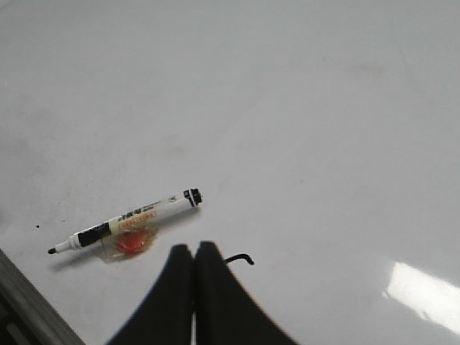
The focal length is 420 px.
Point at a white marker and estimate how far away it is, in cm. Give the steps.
Location: (158, 211)
Opposite edges: (48, 253), (200, 195)
Span in pixels = √((200 - 48)² + (253 - 195)²) = 163 px
Physical span ≈ 14.7 cm
Distance from the camera = focal length · physical span / span in pixels = 420 · 14.7 / 163 = 37.9 cm
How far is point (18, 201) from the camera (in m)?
0.45
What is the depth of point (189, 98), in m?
0.47
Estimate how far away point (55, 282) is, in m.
0.37
